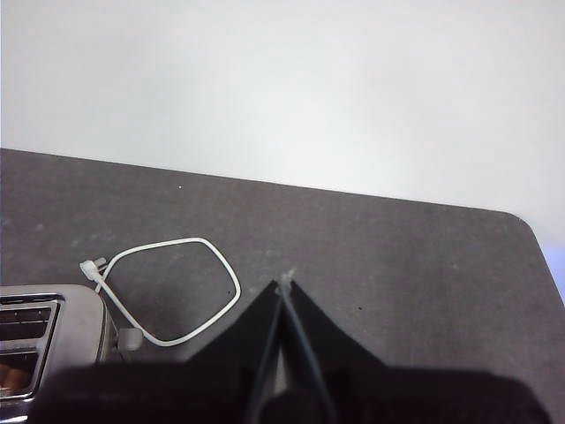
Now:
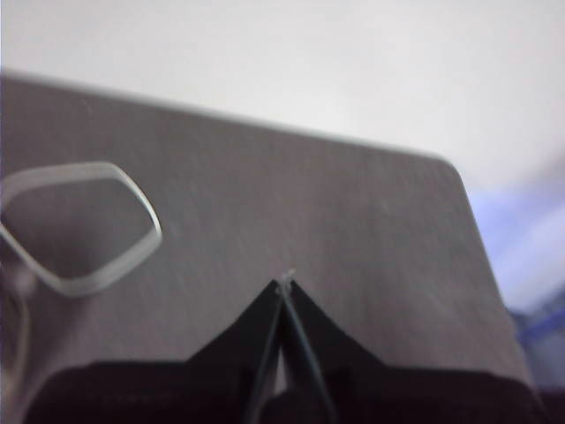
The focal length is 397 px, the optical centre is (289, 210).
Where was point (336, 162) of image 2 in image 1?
[401, 221]
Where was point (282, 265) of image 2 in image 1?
[352, 324]
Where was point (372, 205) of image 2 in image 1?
[440, 263]
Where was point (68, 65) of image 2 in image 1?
[165, 152]
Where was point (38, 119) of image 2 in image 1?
[140, 198]
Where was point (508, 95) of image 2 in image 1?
out of view
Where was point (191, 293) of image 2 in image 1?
hidden
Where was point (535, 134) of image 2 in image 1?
out of view
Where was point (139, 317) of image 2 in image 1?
hidden
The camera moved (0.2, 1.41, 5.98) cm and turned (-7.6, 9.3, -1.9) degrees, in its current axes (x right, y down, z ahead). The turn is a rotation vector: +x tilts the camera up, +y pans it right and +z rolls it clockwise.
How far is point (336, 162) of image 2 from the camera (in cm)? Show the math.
In image 1: (401, 221)
Lens distortion: small
Without the rotation = (401, 221) rotated by (7.6, -9.3, 1.9) degrees = (335, 171)
Disparity in y = 171 - 162 = 9 px, too small to triangulate
Depth ≈ 80.5 cm
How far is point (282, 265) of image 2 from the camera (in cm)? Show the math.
In image 1: (352, 324)
Lens distortion: small
Without the rotation = (352, 324) rotated by (7.6, -9.3, 1.9) degrees = (283, 269)
Disparity in y = 269 - 265 = 4 px, too small to triangulate
Depth ≈ 63.8 cm
